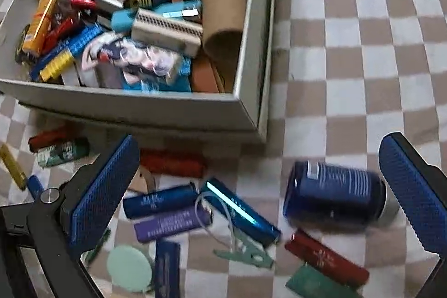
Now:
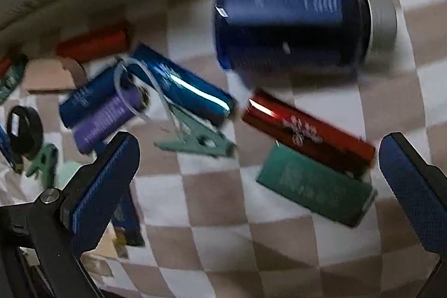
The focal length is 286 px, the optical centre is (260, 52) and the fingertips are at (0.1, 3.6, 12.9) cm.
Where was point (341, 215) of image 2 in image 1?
out of view
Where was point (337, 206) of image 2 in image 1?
out of view
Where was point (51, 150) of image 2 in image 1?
[105, 229]
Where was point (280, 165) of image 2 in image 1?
[304, 278]
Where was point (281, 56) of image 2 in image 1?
[326, 216]
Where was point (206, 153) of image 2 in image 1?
[252, 263]
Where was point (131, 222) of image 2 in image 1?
out of view
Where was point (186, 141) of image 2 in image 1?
[240, 254]
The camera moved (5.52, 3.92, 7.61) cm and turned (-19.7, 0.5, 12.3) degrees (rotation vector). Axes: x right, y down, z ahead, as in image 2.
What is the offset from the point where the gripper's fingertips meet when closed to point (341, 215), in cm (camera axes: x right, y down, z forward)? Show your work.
In image 1: out of view, so can't triangulate
Depth ≈ 14.1 cm
Right of the camera ≈ 4.7 cm
Down from the camera ≈ 9.4 cm
Offset = (right, down, depth) - fingertips = (4.7, 9.4, 14.1) - (0.1, 3.6, 12.9) = (4.6, 5.8, 1.2) cm
Is that point where the fingertips would close? no
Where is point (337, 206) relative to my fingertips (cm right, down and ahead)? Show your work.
In image 1: out of view, so can't triangulate
Depth ≈ 14.2 cm
Right of the camera ≈ 4.4 cm
Down from the camera ≈ 8.8 cm
Offset = (right, down, depth) - fingertips = (4.4, 8.8, 14.2) - (0.1, 3.6, 12.9) = (4.3, 5.2, 1.3) cm
Is that point where the fingertips would close? no
